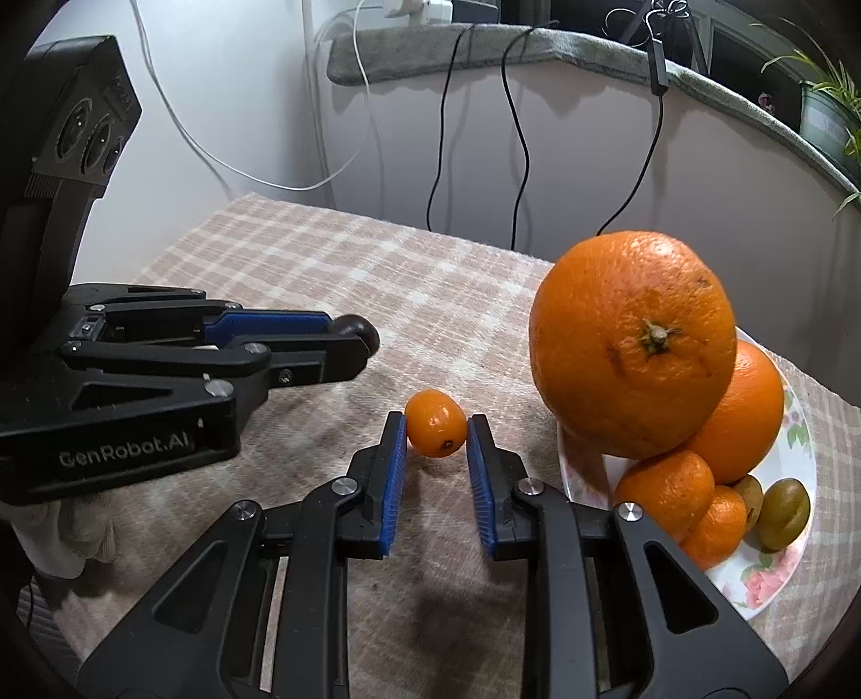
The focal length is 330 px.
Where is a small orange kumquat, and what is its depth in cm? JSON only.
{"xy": [435, 423], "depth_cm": 11.5}
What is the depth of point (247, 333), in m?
0.12
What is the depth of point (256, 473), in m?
0.13
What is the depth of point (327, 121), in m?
0.41
